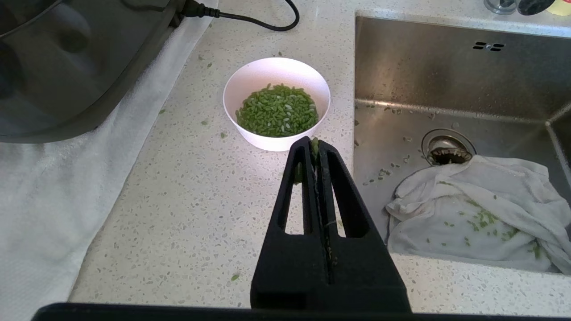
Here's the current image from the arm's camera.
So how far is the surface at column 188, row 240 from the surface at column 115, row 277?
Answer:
7.6 cm.
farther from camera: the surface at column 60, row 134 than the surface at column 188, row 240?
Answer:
No.
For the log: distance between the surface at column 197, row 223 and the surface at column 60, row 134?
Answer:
14.9 cm.
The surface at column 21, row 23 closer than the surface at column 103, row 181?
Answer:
Yes.
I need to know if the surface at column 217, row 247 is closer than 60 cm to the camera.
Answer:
Yes.
